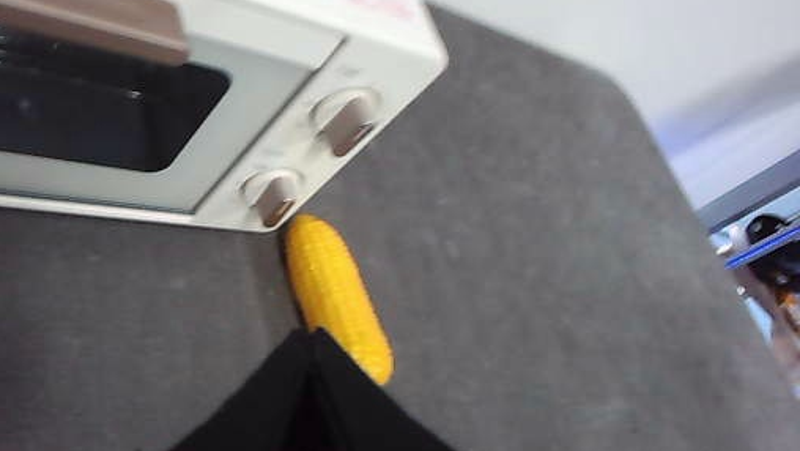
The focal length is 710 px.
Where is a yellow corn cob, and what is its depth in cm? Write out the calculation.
Position in the image: (325, 278)
Opposite edges: (304, 314), (366, 288)
Apparent size = √((366 - 304)² + (314 - 288)²) = 67 px
Physical size ≈ 4.5 cm
Distance = focal length × physical size / apparent size = 710 × 4.5 / 67 = 47.7 cm
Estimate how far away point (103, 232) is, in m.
0.432
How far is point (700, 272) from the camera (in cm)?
87.1
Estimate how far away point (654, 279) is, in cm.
79.2
